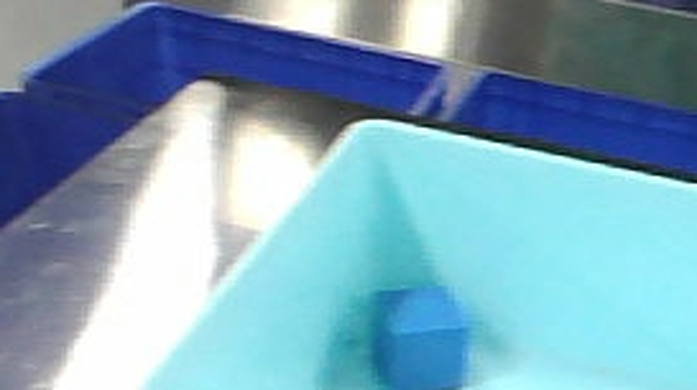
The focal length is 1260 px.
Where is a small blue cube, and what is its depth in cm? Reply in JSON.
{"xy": [419, 342], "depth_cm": 53.7}
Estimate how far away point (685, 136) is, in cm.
153.3
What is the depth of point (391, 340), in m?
0.53
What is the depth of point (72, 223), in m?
0.66
